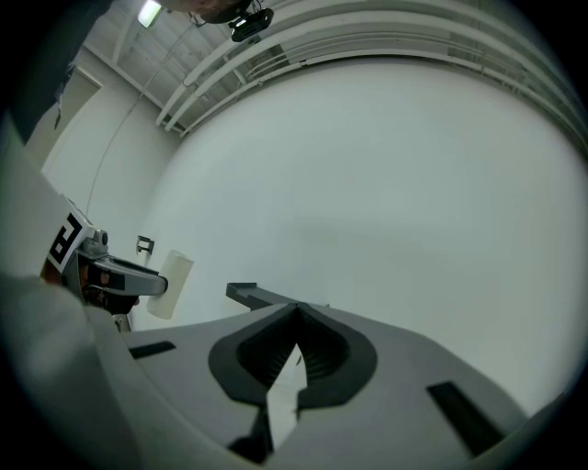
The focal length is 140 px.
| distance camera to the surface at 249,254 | 335 mm |
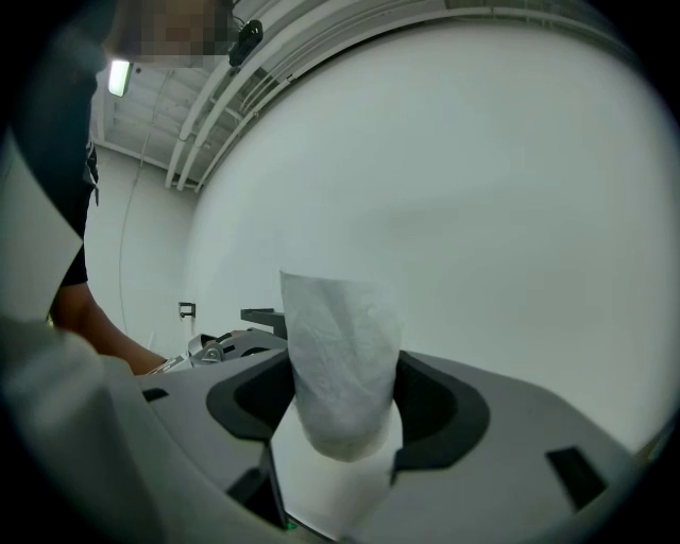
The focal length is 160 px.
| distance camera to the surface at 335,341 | 82 mm |
